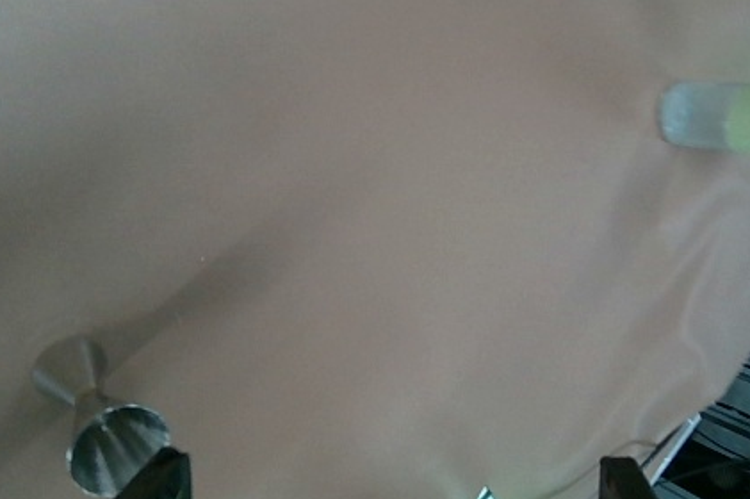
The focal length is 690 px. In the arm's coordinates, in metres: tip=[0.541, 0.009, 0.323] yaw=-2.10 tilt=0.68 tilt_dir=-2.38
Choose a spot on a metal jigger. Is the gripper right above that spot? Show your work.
Metal jigger: pixel (100, 421)
Spot straight below the gripper: (92, 201)
Error right in the picture ≈ -0.030 m
Error up in the picture ≈ -0.088 m
Picture right, in the arm's axes = (cos(yaw), sin(yaw)) = (cos(-2.10), sin(-2.10)) = (-0.505, -0.863)
Picture up, in the arm's axes = (-sin(yaw), cos(yaw)) = (0.863, -0.505)
Move = error right × picture right + error up × picture up = -0.030 × (-0.505, -0.863) + (-0.088) × (0.863, -0.505) = (-0.061, 0.070) m
Goal = tip + move = (0.541, 0.009) + (-0.061, 0.070) = (0.480, 0.079) m
Distance to move = √((-0.061)² + 0.070²) = 0.093 m
Lined up (within 0.02 m)? 0.093 ≥ 0.02, so no
